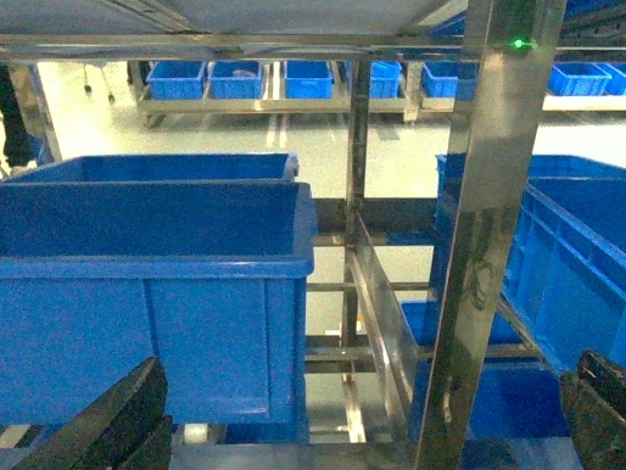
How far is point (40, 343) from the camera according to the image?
44.2 centimetres

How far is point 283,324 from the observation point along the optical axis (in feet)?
1.42

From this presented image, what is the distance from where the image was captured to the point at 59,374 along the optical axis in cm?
45.6

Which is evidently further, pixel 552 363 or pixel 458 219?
pixel 552 363

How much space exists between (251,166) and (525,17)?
77.0 centimetres

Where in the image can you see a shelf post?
(487, 253)

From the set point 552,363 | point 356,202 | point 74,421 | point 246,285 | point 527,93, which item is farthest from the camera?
point 356,202

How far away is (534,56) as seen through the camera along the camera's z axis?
0.818ft

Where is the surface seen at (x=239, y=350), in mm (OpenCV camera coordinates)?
(-65, 103, 439)

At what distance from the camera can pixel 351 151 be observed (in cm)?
103.4

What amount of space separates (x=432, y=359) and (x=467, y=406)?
0.172 ft

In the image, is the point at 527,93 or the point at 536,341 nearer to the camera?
the point at 527,93

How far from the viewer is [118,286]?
0.41 meters

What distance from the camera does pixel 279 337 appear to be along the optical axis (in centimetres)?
43.6

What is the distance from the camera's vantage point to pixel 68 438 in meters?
0.07

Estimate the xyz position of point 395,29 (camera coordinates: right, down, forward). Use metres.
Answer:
(0.082, -0.203, 0.491)

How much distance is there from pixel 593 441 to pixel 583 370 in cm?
1.3

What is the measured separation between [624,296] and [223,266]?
33.1cm
